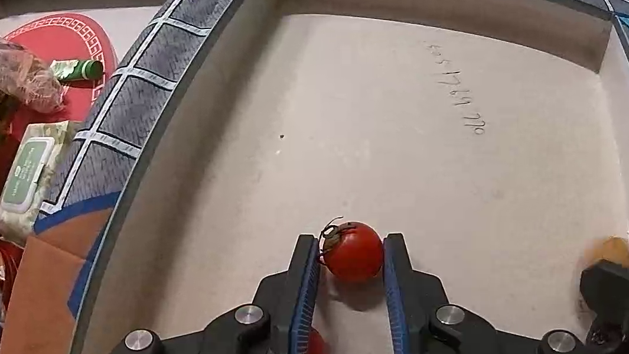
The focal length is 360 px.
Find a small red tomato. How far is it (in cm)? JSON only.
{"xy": [352, 250], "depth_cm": 11.1}
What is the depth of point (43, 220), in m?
0.128
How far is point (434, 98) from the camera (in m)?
0.168
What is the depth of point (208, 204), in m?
0.141
